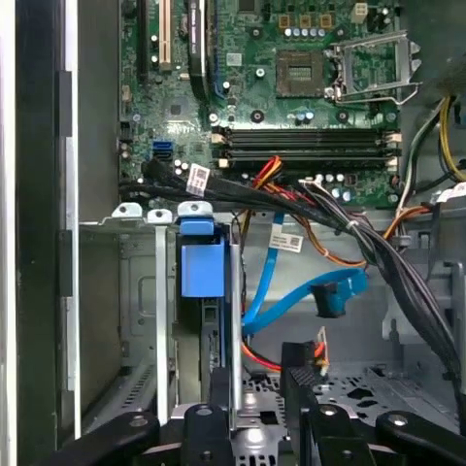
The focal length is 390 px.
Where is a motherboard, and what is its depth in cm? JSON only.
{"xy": [233, 84], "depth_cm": 33.7}
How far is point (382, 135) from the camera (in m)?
0.32
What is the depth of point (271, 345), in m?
0.35
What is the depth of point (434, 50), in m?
0.29
